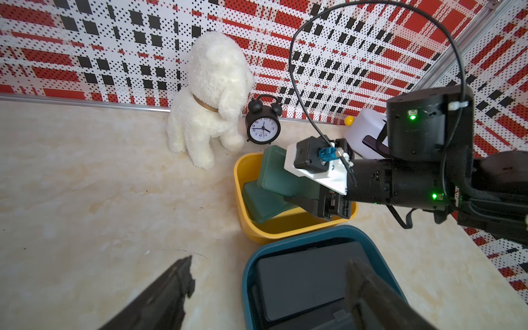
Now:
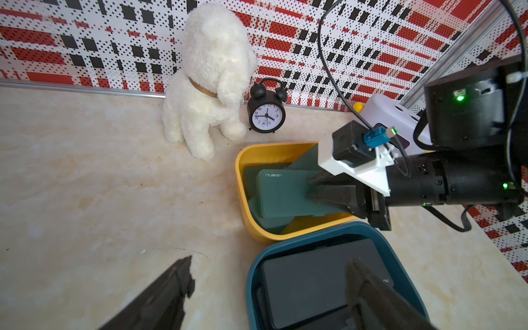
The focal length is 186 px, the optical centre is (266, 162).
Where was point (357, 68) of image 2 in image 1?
[347, 85]
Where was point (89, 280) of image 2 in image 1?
[98, 278]
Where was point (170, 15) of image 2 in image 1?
[176, 39]
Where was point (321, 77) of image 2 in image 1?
[314, 93]
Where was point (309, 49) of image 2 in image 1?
[302, 68]
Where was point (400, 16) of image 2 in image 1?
[384, 40]
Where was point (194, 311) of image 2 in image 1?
[194, 308]
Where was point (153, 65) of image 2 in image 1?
[159, 82]
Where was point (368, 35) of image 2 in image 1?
[356, 56]
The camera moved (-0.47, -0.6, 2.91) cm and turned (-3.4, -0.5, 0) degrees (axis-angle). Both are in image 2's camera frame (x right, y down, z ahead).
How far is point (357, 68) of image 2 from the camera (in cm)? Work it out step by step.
Same point in image 1: (347, 85)
Lens distortion: small, but non-square pixels can throw off triangulation
Estimated depth ≈ 58.4 cm
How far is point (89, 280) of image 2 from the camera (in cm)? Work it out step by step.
Same point in image 1: (98, 278)
Lens distortion: small, but non-square pixels can throw off triangulation
Estimated depth ≈ 22.3 cm
